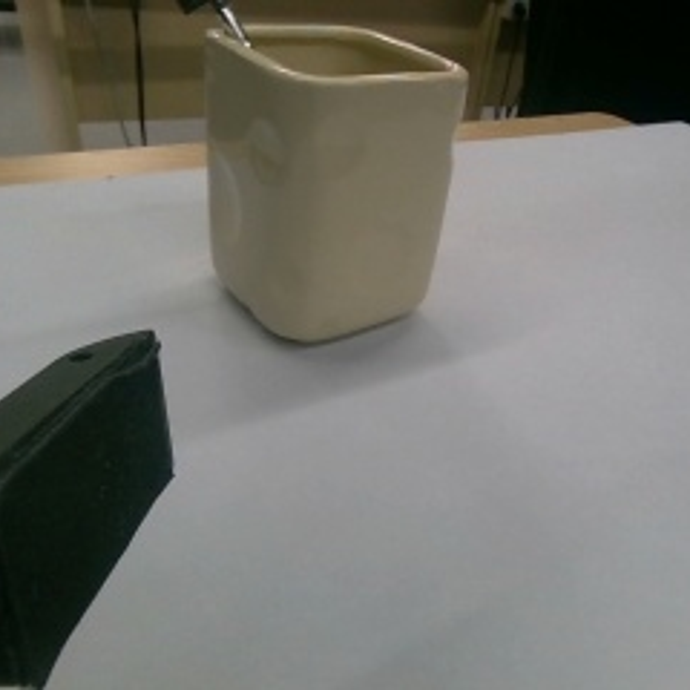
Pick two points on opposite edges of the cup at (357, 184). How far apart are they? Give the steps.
True span ≈ 9.4 cm
Opposite edges: (209, 180), (448, 187)
Span in pixels = √((448 - 209)² + (187 - 180)²) = 239 px
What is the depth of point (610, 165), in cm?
52.5
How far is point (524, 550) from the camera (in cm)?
19.4
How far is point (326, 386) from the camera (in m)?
0.24
